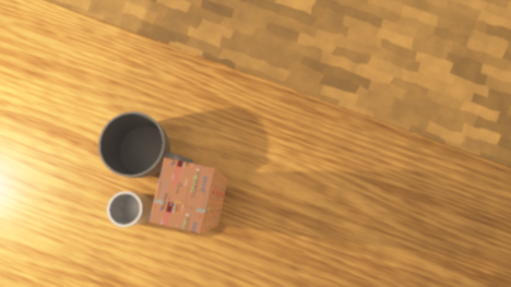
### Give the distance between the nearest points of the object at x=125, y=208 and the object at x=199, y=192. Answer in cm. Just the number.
4.7

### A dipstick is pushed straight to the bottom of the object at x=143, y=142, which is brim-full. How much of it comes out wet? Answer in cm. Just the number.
7.3

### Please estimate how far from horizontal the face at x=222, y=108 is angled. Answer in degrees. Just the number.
0

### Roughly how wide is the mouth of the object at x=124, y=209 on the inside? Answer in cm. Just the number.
4.4

